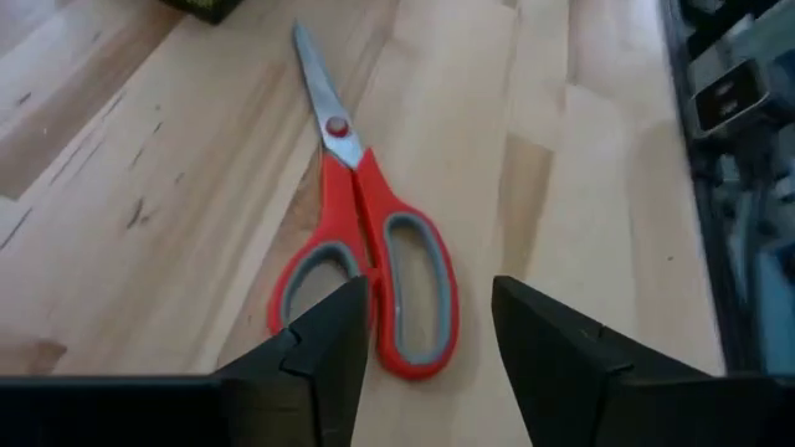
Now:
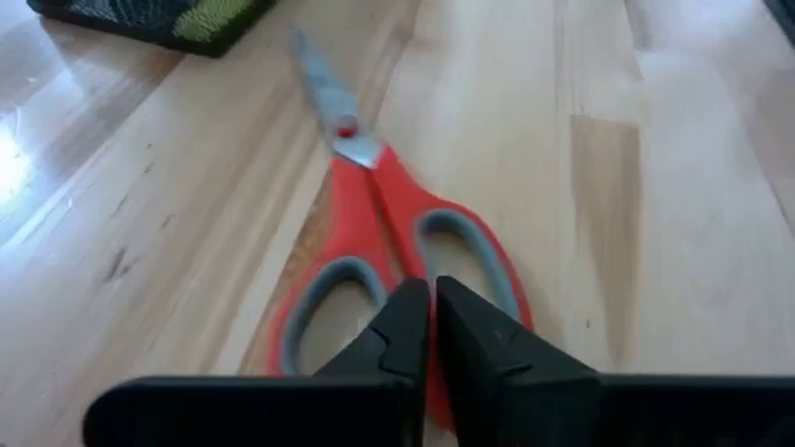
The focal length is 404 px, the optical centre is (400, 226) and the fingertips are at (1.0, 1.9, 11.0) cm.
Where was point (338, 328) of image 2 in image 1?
[320, 292]
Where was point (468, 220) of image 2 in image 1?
[425, 224]
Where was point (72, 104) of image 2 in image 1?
[75, 50]
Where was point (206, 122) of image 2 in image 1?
[208, 89]
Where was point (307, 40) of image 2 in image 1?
[303, 32]
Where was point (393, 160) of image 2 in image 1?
[372, 163]
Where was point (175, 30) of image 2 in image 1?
out of view
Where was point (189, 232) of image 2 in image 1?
[198, 191]
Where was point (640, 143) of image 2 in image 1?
[551, 166]
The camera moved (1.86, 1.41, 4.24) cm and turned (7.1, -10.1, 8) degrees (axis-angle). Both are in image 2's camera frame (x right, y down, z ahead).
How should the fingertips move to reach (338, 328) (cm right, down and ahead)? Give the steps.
Same point in image 1: (320, 292)
Lens distortion: small
Without the rotation = (320, 292) rotated by (-7.1, 10.1, -8) degrees = (404, 349)
Parallax in x = 404 - 338 = 66 px
Pixels from centre = 404 - 400 = 4 px
Depth = (focal length × move right - pixels from centre × move ahead) / parallax = (404 × 1.86 - 4 × 4.24) / 66 = (751.44 - 16.96) / 66 = 734.48 / 66 = 11.1 cm
Right of the camera = (x - centre x) × depth / focal length = (338 - 400) × 11.1 / 404 = -1.7 cm
Down from the camera = (y - centre y) × depth / focal length = (328 - 226) × 11.1 / 404 = 2.8 cm
From the fingertips = (right, down, depth) - fingertips = (-1.7, 2.8, 11.1) - (1.0, 1.9, 11.0) = (-2.7, 0.9, 0.1) cm
Would the fingertips close on that exact spot? maybe
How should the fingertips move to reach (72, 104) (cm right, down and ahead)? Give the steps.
Same point in image 1: (75, 50)
Lens distortion: small
Without the rotation = (75, 50) rotated by (-7.1, 10.1, -8) degrees = (173, 158)
Parallax in x = 173 - 72 = 101 px
Pixels from centre = 173 - 400 = -227 px
Depth = (focal length × move right - pixels from centre × move ahead) / parallax = (404 × 1.86 - (-227) × 4.24) / 101 = (751.44 - (-962.48)) / 101 = 1713.92 / 101 = 17.0 cm
Right of the camera ≈ -14.0 cm
Down from the camera ≈ -5.2 cm
From the fingertips = (right, down, depth) - fingertips = (-14.0, -5.2, 17.0) - (1.0, 1.9, 11.0) = (-15.0, -7.1, 6.0) cm
Would the fingertips close on that exact spot? no
